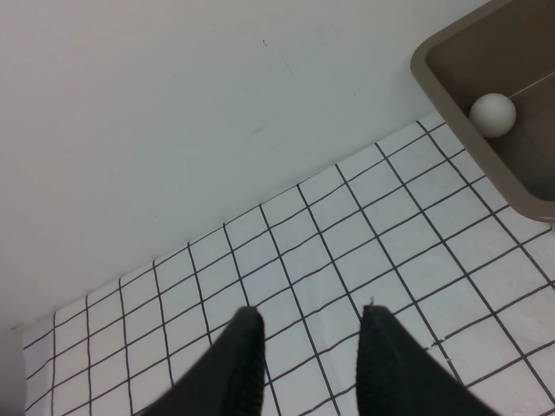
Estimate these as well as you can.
Input: Give me the depth of pixel (66,240). Measure in cm.
Output: 57.0
Input: For this image, determine the depth of pixel (404,315). Measure in cm.
Output: 43.0
Input: Judging from the image, how far is pixel (404,256) from pixel (48,252)? Measure in cm.
Output: 37.8
